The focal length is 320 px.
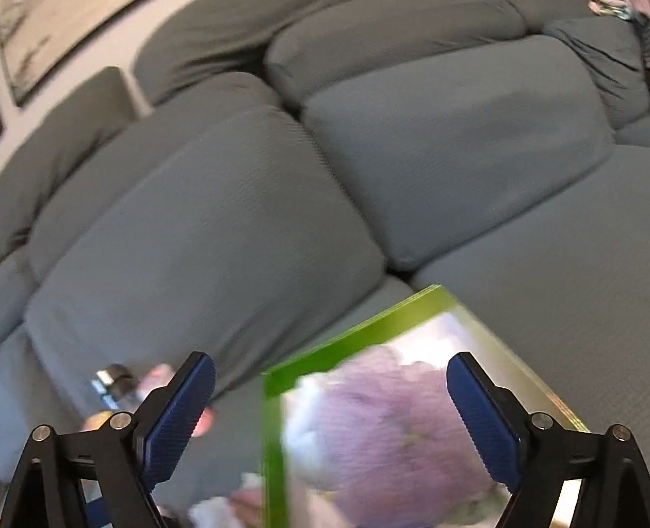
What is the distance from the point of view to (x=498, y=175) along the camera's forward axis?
447 mm

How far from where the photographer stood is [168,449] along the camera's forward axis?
0.07m

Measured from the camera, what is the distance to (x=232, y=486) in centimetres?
28.2

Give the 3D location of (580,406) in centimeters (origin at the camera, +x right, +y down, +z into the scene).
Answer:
(20.4, 11.4, 17.5)

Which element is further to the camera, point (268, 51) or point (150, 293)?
point (268, 51)

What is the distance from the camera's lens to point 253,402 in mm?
404

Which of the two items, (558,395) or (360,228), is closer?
(558,395)

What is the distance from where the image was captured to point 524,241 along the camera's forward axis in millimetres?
399

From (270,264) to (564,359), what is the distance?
0.37 meters

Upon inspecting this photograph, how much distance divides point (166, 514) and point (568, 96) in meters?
0.97

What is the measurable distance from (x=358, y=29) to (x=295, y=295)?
0.54 meters

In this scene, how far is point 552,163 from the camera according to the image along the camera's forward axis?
1.459 feet

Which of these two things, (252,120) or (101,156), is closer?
(252,120)

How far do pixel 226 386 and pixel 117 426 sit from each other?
422 millimetres

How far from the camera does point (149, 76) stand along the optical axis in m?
0.56

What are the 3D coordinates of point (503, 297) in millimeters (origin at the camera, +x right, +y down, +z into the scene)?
(212, 39, 336)

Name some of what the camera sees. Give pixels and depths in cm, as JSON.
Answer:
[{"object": "green box", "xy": [273, 472], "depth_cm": 20.2}]

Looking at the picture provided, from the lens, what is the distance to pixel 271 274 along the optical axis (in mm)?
431
